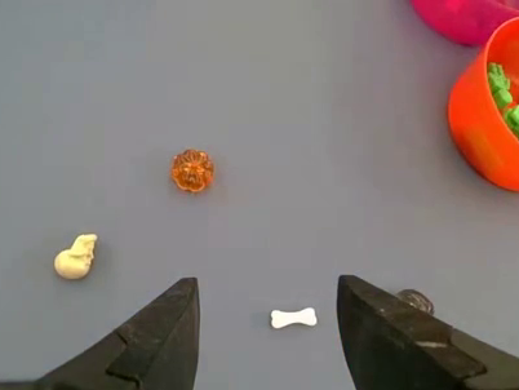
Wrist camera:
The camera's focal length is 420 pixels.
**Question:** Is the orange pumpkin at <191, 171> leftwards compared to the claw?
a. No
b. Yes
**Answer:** b.

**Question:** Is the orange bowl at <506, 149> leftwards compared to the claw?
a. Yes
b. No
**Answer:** b.

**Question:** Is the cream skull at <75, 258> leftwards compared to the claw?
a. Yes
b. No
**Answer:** a.

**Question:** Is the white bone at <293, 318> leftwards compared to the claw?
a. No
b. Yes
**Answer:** a.

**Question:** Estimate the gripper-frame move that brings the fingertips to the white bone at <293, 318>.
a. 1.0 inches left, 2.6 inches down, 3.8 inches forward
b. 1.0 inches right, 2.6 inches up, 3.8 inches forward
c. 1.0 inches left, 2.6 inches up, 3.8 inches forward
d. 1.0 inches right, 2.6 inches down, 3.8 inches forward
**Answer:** d.

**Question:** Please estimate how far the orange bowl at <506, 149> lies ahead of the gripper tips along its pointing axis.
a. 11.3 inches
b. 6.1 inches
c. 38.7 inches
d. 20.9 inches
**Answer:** b.

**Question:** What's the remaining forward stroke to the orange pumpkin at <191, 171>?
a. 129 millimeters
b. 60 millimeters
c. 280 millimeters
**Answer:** a.

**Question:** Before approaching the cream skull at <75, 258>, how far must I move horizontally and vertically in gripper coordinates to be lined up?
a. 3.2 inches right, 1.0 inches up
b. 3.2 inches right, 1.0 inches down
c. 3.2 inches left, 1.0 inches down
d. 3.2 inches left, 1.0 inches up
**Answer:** c.

